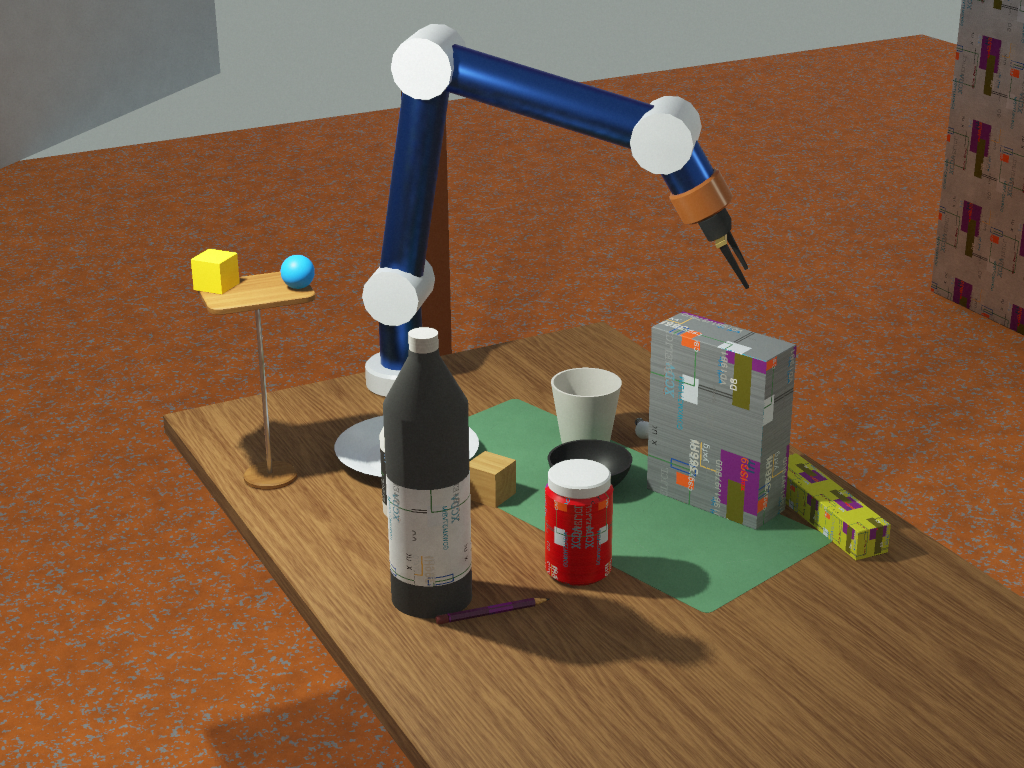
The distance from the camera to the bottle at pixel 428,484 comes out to 1.66 metres.
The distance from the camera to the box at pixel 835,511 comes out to 1.86 metres.
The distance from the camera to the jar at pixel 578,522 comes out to 1.75 metres.
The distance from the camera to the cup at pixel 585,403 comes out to 2.04 metres.
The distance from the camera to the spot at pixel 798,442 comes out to 3.90 metres.
